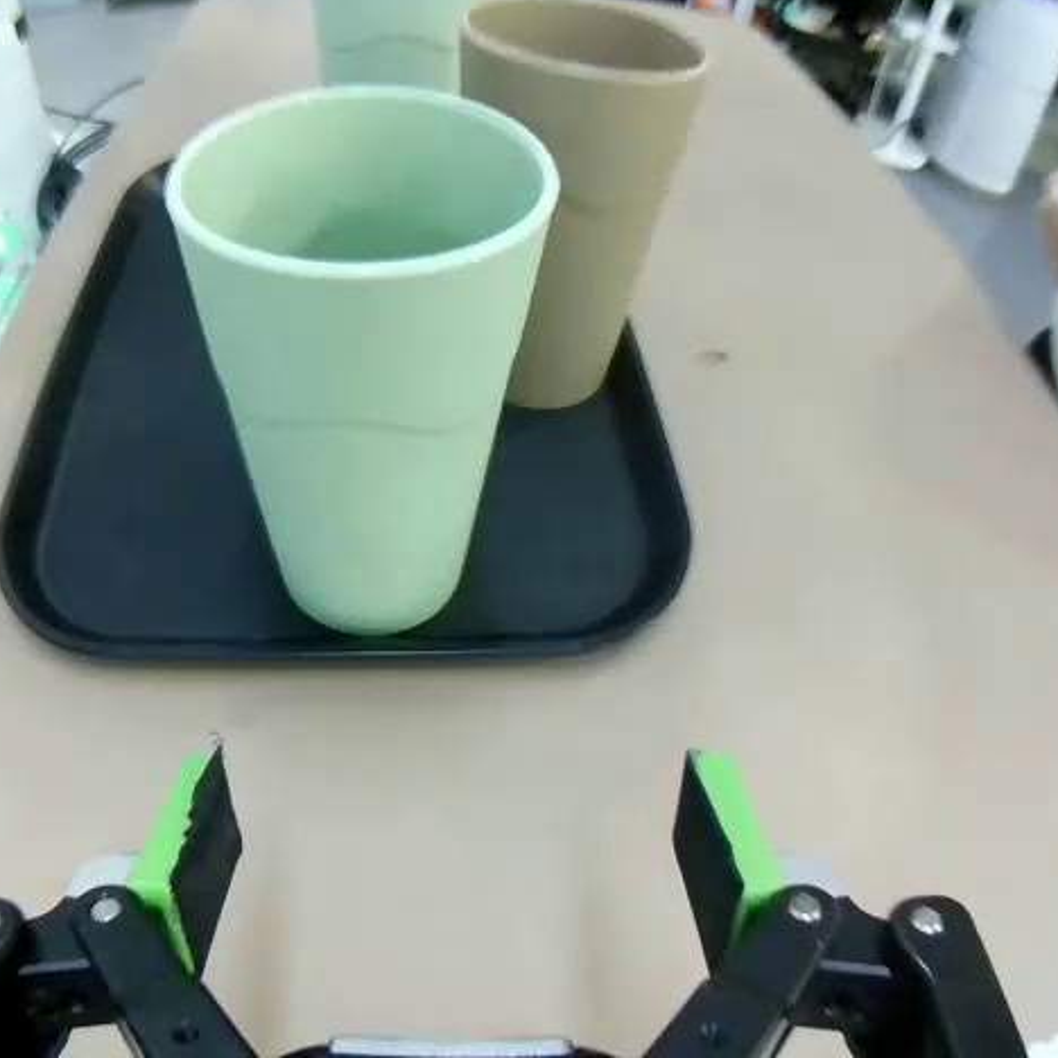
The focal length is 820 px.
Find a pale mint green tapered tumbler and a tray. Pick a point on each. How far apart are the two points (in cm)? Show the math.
Pale mint green tapered tumbler: pixel (360, 222), depth ~ 21.8 cm
Tray: pixel (134, 554), depth ~ 29.4 cm
Difference across the image ~ 13.2 cm
Depth difference = 29.4 - 21.8 = 7.6 cm
Total distance = sqrt(difference across the image**2 + depth difference**2) = sqrt(13.2**2 + 7.6**2) = 15.2 cm
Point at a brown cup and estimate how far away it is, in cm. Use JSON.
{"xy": [597, 75], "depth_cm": 21.0}
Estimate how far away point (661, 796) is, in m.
0.252
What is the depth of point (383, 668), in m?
0.275
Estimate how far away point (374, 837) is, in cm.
24.2
